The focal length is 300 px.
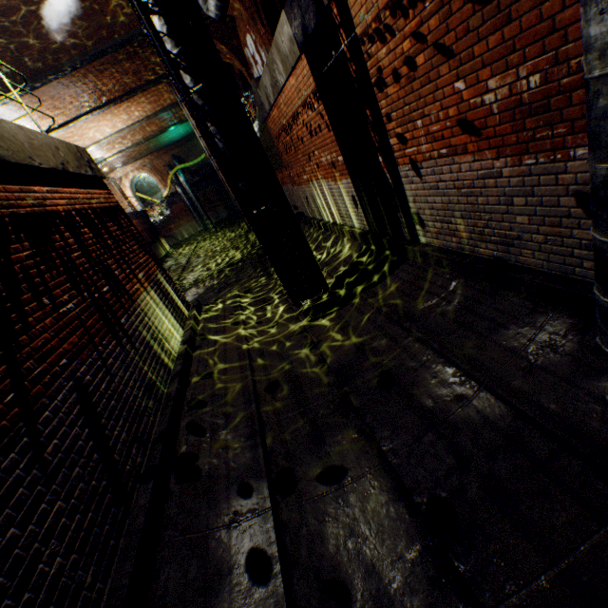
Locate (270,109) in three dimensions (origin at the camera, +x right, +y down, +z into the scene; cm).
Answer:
(-100, -578, 904)

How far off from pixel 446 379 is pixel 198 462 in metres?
3.01

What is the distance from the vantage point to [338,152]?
249 inches

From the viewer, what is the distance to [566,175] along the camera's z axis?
2502mm

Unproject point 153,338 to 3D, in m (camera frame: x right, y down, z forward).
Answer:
(-2.58, 0.59, 5.20)

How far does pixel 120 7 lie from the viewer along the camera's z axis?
1055cm

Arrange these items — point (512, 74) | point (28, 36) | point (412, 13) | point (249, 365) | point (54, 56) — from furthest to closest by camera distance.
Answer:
point (54, 56)
point (28, 36)
point (249, 365)
point (412, 13)
point (512, 74)

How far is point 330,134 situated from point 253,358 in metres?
4.79

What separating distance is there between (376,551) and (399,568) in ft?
0.66

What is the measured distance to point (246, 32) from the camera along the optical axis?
47.7 ft

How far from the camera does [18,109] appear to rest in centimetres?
1341

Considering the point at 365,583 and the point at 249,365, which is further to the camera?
the point at 249,365

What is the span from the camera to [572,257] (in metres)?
2.82

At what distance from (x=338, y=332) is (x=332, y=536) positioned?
322 centimetres

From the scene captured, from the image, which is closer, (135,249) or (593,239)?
(593,239)

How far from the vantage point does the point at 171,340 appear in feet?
19.3

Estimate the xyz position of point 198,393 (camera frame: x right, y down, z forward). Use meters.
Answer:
(-1.66, 1.40, 4.75)

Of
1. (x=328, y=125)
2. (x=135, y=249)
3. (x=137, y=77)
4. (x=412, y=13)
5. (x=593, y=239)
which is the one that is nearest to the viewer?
(x=593, y=239)

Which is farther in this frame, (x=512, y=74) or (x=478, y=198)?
(x=478, y=198)

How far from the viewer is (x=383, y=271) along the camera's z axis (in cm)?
580

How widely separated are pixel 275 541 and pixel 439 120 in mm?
4564

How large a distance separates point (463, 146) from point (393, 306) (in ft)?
7.75

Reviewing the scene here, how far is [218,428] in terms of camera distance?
4047 mm
